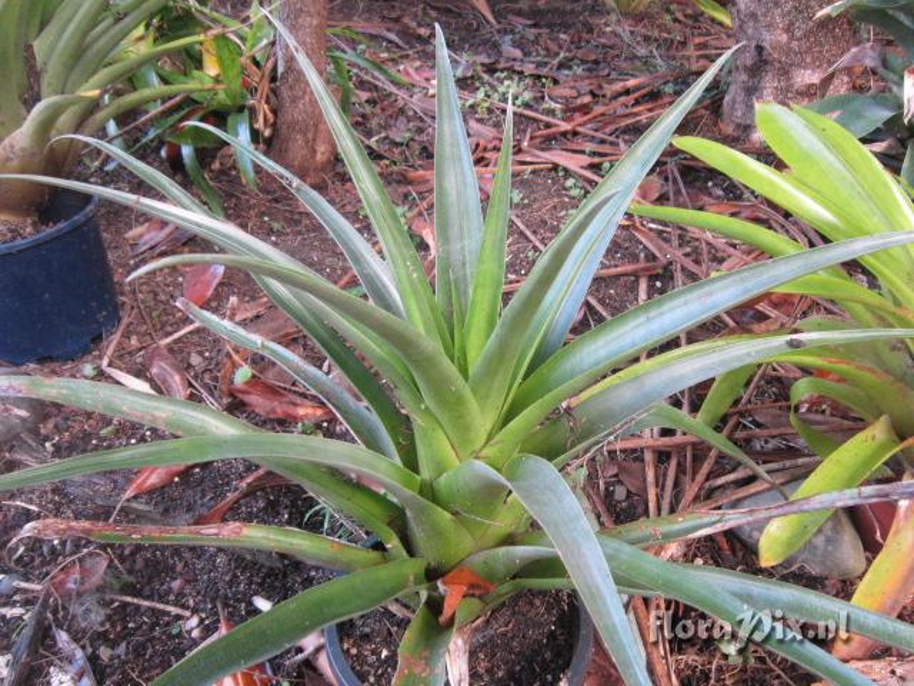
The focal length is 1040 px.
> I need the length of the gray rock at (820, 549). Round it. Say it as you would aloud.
thirteen centimetres
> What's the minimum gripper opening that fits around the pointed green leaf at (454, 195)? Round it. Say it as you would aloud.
three centimetres
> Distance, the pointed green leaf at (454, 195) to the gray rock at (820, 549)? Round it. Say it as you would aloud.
forty-eight centimetres
